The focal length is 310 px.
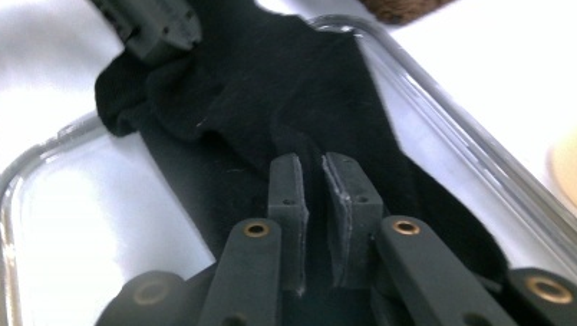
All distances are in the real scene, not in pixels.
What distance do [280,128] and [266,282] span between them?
0.071 meters

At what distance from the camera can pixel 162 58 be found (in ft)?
0.396

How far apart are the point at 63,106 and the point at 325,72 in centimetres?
13.6

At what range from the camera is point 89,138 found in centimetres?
14.8

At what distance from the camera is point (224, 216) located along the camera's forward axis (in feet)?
0.329

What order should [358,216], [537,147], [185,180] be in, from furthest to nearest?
[537,147] → [185,180] → [358,216]

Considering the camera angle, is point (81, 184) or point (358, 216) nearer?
point (358, 216)

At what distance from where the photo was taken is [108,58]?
6.79 inches

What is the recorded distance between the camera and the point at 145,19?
119mm

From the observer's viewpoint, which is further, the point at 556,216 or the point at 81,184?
the point at 81,184

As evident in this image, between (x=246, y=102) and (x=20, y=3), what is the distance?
19.2 centimetres

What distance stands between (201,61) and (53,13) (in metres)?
0.127

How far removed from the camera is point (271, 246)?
0.060 meters

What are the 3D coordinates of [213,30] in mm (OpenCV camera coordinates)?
(-39, -68, 160)

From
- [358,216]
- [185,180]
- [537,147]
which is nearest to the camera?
[358,216]

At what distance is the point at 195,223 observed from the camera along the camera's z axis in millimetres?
112

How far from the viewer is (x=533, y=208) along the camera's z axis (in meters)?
0.120

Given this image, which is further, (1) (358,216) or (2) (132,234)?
(2) (132,234)

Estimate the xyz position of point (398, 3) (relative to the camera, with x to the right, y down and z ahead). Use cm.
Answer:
(5.4, -7.8, 15.2)

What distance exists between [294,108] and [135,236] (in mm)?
83

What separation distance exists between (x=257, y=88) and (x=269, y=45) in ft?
0.107

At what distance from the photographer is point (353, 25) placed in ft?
0.549

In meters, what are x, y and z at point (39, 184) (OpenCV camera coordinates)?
(-0.114, 0.010, 0.140)
